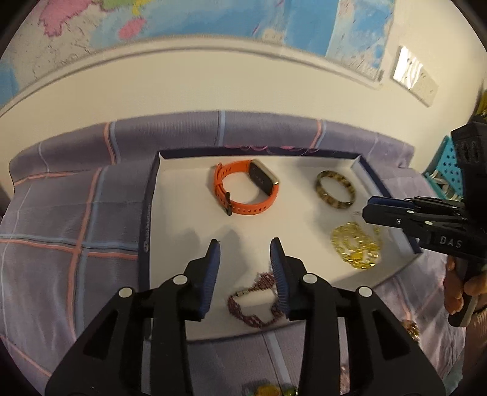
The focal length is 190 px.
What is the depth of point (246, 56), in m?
0.199
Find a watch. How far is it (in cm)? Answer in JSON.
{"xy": [262, 178], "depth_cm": 19.9}
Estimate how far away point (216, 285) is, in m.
0.137
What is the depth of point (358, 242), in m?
0.181
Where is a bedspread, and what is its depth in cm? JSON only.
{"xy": [88, 189], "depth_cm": 16.9}
